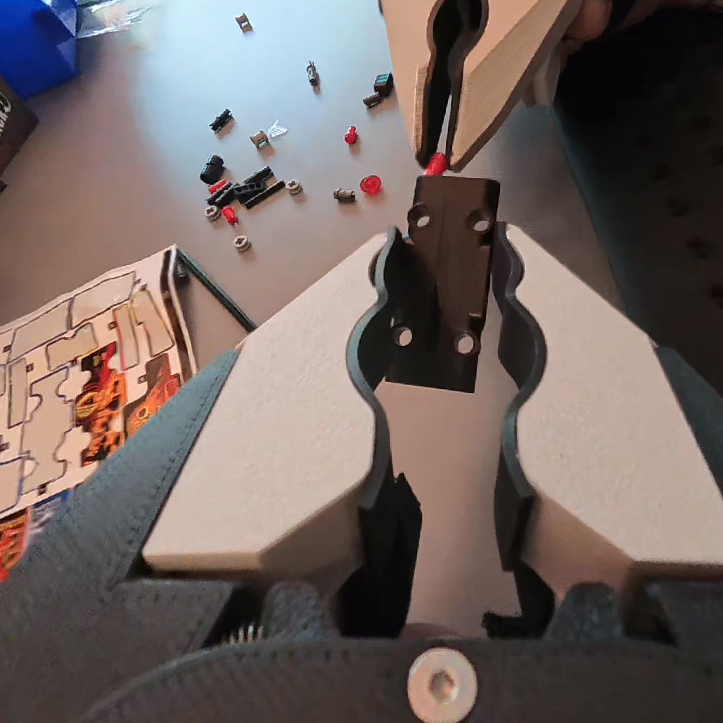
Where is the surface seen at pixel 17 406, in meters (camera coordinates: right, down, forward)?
(-0.142, 0.015, 0.279)

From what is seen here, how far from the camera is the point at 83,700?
6.1cm

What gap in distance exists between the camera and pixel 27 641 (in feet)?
0.217

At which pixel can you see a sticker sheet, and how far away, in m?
(65, 408), 0.267 m

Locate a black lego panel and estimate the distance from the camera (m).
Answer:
(448, 276), 0.142 m

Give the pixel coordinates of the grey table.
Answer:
[89,196]

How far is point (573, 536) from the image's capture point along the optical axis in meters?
0.066

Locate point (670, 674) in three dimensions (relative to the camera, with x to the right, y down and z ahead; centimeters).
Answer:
(2.8, 2.7, 5.0)

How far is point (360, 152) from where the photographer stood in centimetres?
29.5

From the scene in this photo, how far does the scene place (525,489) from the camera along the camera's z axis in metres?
0.071

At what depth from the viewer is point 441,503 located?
18.7 cm

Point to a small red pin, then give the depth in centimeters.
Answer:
[435,164], 15.0 centimeters

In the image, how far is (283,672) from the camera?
56 millimetres

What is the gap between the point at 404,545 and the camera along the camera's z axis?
0.183 meters
